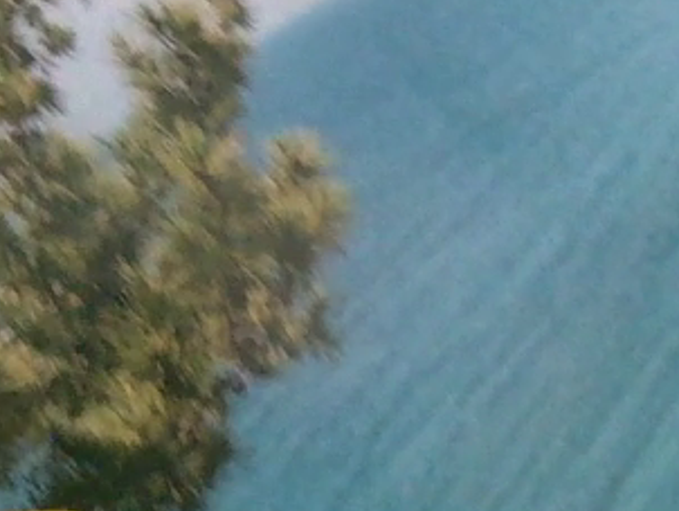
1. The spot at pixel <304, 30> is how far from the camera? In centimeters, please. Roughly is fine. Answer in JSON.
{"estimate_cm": 16}
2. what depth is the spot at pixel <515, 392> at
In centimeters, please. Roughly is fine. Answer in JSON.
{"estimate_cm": 16}
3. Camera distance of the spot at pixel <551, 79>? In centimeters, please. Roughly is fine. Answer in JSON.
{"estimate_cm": 17}
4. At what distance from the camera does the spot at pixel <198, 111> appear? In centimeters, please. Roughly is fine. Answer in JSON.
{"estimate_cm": 15}
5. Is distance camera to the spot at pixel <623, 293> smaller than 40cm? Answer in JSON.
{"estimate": true}
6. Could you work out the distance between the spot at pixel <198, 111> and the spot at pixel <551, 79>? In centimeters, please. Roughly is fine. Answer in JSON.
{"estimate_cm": 7}
